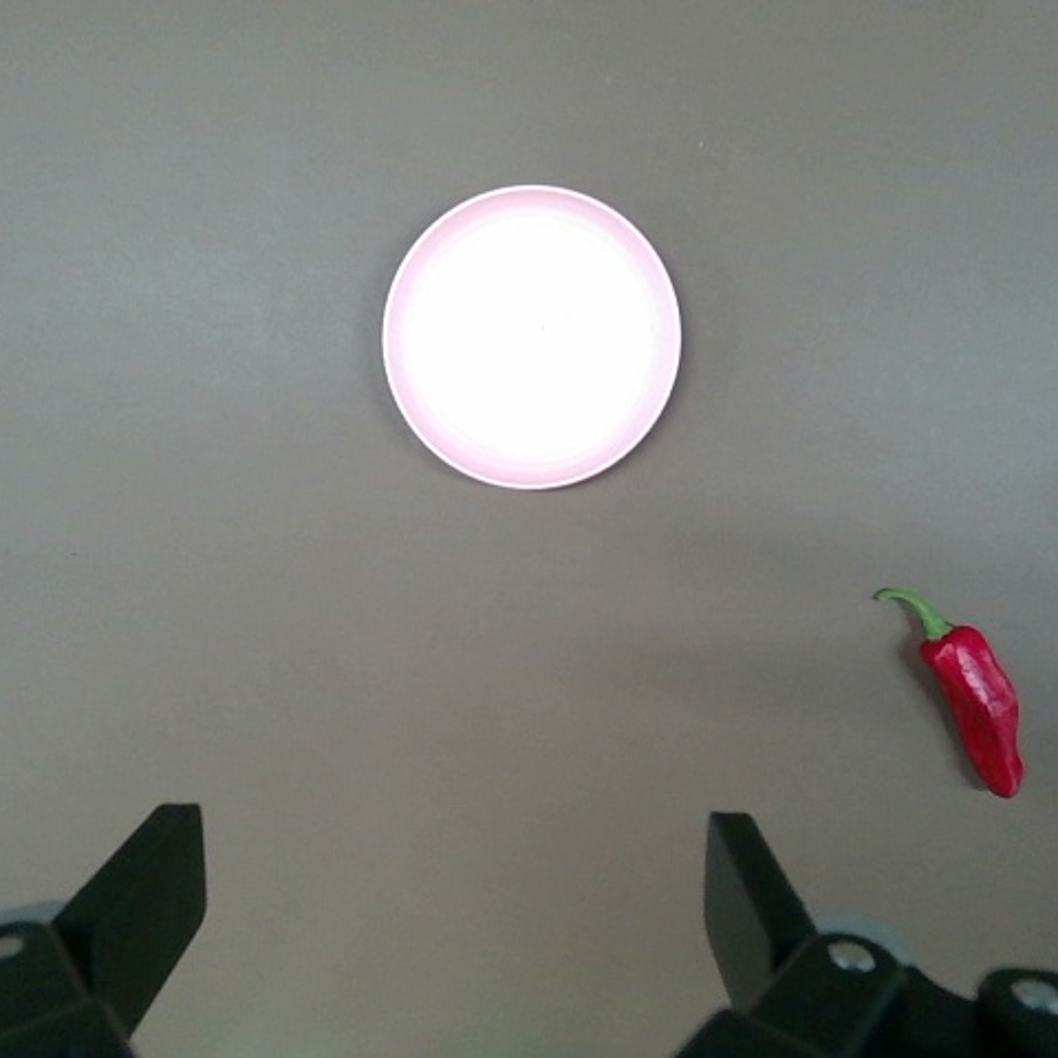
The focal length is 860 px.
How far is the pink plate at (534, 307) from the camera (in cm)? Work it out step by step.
Real size: about 19.9 cm
Edge pixels: (532, 186), (532, 488)
Size in the image = 488 - 186 = 302 px
Depth = focal length * real size / size in the image = 860 * 19.9 / 302 = 56.7 cm
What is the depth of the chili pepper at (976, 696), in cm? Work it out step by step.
Real size: about 14.9 cm
Edge pixels: (919, 596), (1022, 776)
Size in the image = sqrt((1022 - 919)^2 + (776 - 596)^2) = 207 px
Depth = focal length * real size / size in the image = 860 * 14.9 / 207 = 61.9 cm
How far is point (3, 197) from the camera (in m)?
0.590
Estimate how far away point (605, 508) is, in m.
0.608
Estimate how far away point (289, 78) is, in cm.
57.4
